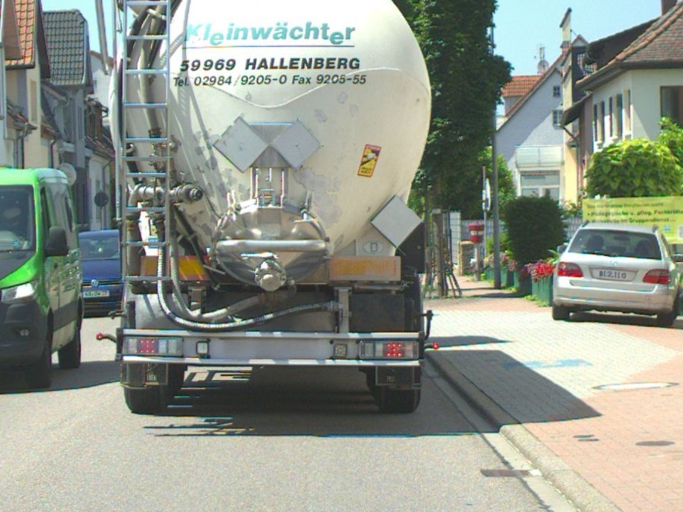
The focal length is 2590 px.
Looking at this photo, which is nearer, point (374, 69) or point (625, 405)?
point (374, 69)

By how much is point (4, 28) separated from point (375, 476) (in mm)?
54941

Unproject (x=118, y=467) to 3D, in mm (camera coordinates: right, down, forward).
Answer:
(-1481, 1396, 17216)

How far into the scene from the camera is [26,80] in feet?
241

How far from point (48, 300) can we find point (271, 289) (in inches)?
266

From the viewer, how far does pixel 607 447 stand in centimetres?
1805

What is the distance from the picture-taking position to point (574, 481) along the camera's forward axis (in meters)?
15.9

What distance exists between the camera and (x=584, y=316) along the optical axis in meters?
38.4

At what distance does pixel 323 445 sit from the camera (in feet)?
61.8

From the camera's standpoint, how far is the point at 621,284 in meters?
37.5

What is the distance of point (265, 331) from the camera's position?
19.2 metres

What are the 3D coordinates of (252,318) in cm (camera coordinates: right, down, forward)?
(-66, 46, 1942)

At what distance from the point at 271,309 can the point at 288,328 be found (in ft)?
0.87

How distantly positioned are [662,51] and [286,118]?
5822cm

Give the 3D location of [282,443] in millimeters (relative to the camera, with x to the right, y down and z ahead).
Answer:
(-434, 1382, 19200)

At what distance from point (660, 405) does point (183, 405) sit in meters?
3.96

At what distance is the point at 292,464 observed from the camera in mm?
17482

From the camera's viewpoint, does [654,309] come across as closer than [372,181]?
No

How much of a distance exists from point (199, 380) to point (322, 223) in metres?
4.85

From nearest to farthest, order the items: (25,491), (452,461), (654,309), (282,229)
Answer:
(25,491) → (452,461) → (282,229) → (654,309)

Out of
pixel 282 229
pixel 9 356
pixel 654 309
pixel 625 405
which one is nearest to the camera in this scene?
pixel 282 229

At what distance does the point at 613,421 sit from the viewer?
789 inches

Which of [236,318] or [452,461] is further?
[236,318]
